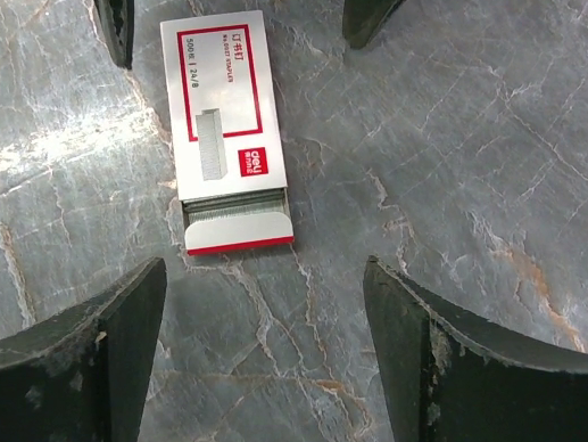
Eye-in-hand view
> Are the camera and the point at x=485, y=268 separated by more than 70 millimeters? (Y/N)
Y
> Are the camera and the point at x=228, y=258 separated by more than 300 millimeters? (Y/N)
N
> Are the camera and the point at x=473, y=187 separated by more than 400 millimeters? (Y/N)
N
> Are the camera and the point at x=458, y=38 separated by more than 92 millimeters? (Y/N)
Y
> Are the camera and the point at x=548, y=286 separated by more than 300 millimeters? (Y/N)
N
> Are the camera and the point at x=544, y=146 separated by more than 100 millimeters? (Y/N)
Y
